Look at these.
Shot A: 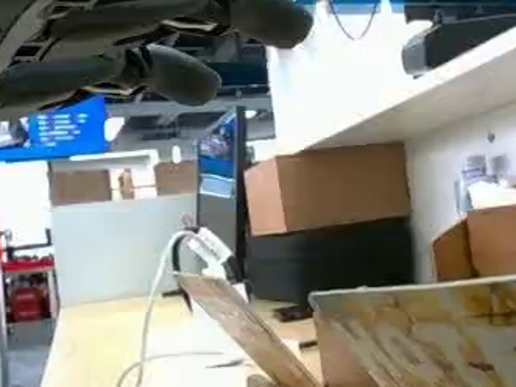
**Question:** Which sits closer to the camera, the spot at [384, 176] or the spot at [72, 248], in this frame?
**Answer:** spot at [384, 176]

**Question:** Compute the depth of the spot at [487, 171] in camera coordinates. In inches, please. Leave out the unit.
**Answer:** 30.4

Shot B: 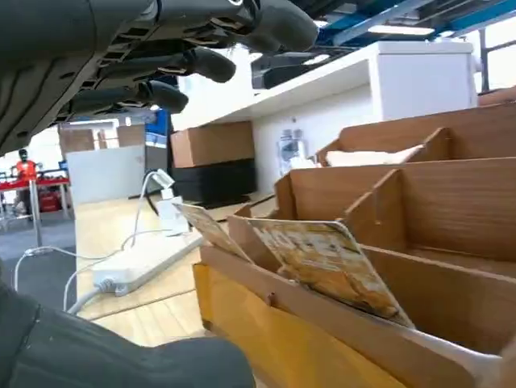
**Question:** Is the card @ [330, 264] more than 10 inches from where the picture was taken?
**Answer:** no

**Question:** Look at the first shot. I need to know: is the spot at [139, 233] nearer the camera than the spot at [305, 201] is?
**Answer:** no

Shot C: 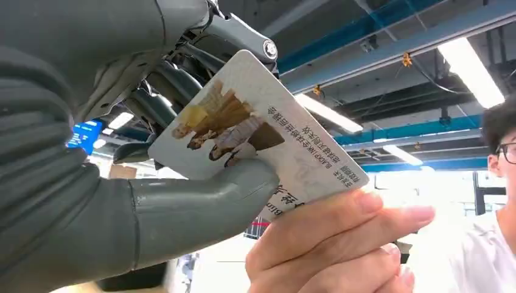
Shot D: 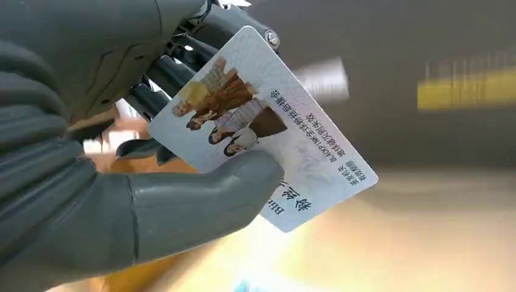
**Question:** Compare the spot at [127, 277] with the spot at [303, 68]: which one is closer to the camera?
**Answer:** spot at [127, 277]

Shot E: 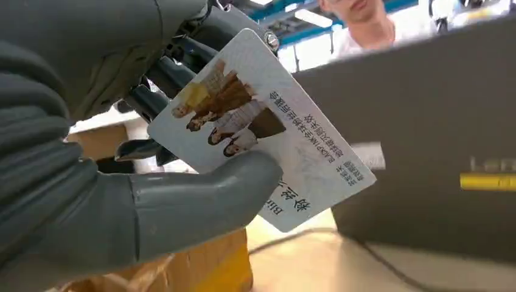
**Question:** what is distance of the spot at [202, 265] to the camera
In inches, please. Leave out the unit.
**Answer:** 9.5

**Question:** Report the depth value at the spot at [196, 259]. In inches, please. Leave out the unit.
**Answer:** 9.2

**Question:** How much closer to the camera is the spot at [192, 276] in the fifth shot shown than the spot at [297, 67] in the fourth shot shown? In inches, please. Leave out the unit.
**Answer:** 2.1

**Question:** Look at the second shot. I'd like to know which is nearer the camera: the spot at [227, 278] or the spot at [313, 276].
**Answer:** spot at [313, 276]

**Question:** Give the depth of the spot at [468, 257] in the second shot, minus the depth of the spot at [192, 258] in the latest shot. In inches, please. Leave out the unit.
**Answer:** -2.0

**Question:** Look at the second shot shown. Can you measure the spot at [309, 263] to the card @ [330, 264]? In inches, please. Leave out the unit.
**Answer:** 0.5

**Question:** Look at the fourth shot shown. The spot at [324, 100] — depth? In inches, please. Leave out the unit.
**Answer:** 11.6

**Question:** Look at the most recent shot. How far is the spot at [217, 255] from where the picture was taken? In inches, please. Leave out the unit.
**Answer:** 10.1

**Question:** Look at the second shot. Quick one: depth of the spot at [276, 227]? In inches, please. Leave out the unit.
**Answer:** 4.9

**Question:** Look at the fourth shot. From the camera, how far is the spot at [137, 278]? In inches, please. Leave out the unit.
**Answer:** 9.4

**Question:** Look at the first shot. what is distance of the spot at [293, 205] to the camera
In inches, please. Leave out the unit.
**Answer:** 37.5

